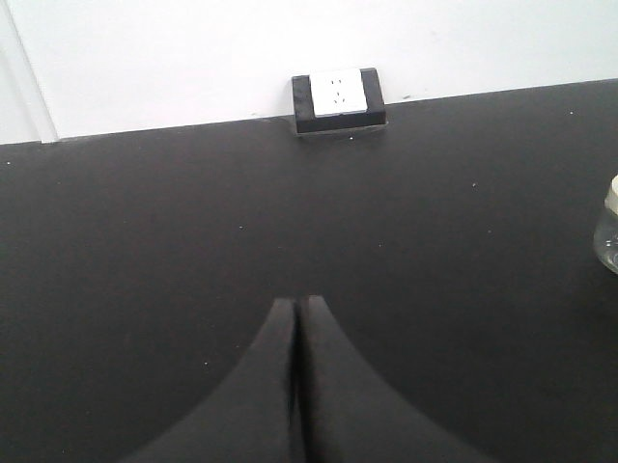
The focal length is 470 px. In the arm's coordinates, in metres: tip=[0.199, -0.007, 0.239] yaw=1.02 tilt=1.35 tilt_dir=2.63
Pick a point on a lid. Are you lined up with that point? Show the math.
Lid: pixel (612, 195)
Spot straight below the gripper: below the picture
Gap right in the picture: about 0.258 m
Gap up in the picture: about 0.263 m
Picture right, in the arm's axes = (cos(yaw), sin(yaw)) = (cos(1.02), sin(1.02)) = (0.523, 0.852)
Picture up, in the arm's axes = (-sin(yaw), cos(yaw)) = (-0.852, 0.523)
Move = gap right * picture right + gap up * picture up = 0.258 * (0.523, 0.852) + 0.263 * (-0.852, 0.523) = (-0.089, 0.357) m
New position = tip + move = (0.199, -0.007) + (-0.089, 0.357) = (0.110, 0.350) m
Distance to move = sqrt((-0.089)^2 + 0.357^2) = 0.368 m
Lined up (within 0.02 m)? 0.368 >= 0.02, so no
